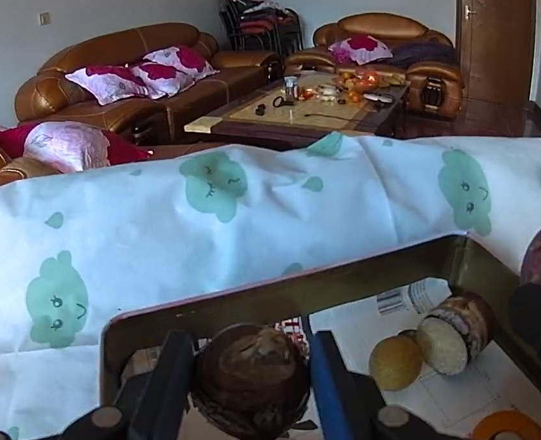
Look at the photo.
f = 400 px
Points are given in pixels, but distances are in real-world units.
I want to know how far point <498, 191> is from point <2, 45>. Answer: Around 275 centimetres
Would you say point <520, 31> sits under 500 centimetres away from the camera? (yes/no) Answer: Yes
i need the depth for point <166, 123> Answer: Around 217 centimetres
